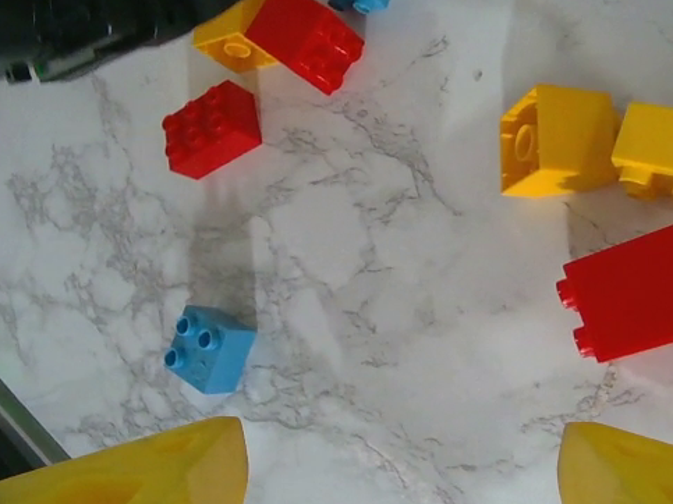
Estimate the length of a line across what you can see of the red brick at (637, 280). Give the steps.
Physical size ≈ 3.1 cm
Opposite edges: (625, 242), (660, 346)
Apparent size = √((660 - 625)² + (346 - 242)²) = 110 px
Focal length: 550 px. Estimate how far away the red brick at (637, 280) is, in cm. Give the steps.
Depth = focal length × physical size / apparent size = 550 × 3.1 / 110 = 15.5 cm
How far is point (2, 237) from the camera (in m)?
0.386
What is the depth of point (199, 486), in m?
0.074
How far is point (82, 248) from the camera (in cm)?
33.9
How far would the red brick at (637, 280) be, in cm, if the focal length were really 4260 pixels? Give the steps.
Depth = focal length × physical size / apparent size = 4260 × 3.1 / 110 = 120.1 cm
